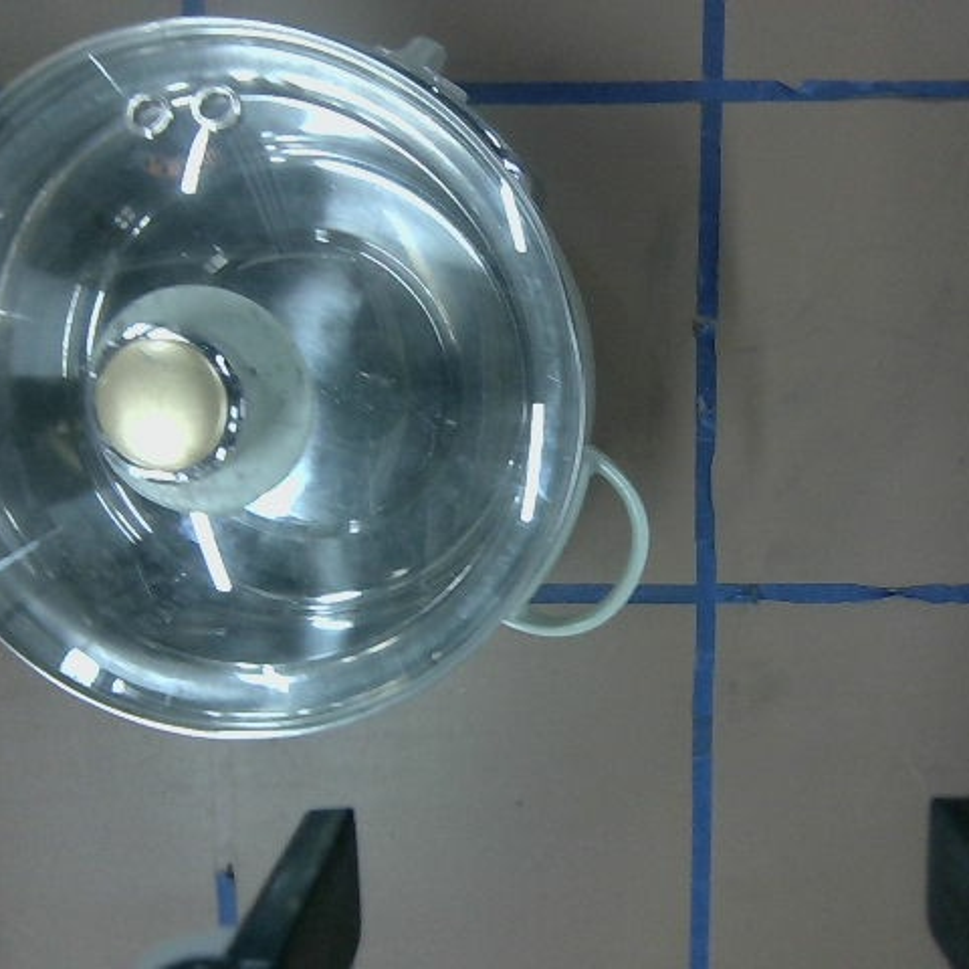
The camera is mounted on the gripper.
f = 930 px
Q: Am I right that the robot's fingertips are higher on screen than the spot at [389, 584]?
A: no
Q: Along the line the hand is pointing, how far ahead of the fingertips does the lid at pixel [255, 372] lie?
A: about 127 millimetres
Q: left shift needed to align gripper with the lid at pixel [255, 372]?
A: yes
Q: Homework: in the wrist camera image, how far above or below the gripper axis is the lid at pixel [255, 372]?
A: 81 millimetres up
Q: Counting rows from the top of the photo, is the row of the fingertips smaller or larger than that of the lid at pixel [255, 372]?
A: larger
